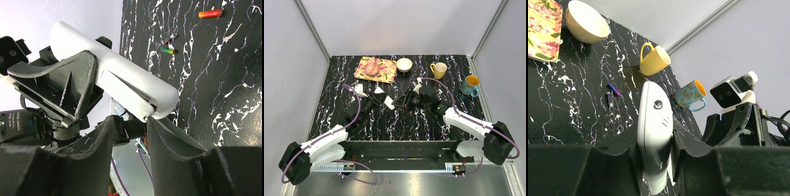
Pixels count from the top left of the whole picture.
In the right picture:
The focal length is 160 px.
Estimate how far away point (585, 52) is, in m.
0.44
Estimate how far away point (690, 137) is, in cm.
9.4
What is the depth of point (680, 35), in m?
0.89
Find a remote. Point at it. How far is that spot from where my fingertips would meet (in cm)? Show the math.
Where the fingertips would meet: pixel (657, 119), depth: about 14.9 cm
Remote: pixel (655, 118), depth: about 8.8 cm
Ahead = object depth - fingertip depth = 8.8 - 14.9 = -6.1 cm
Right of the fingertips: about 0.0 cm
Down from the fingertips: about -0.9 cm
Total distance = sqrt(ahead^2 + right^2 + down^2) = sqrt((-6.1)^2 + 0.0^2 + (-0.9)^2) = 6.2 cm
